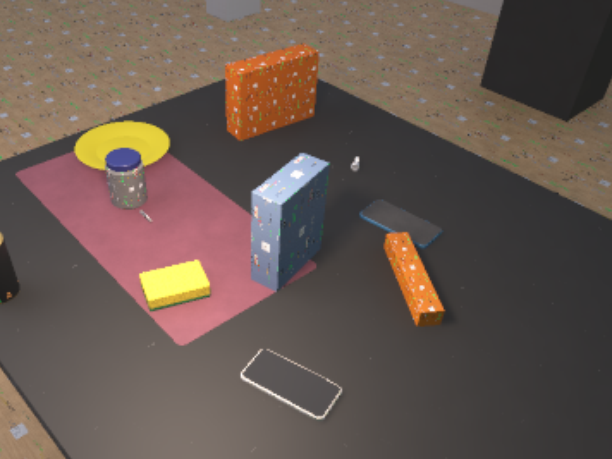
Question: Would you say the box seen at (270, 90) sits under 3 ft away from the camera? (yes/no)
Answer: no

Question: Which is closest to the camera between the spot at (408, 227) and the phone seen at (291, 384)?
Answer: the phone seen at (291, 384)

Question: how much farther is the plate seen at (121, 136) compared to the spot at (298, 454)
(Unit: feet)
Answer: approx. 2.0 ft

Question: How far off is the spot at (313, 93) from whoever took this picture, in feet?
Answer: approx. 5.1 ft

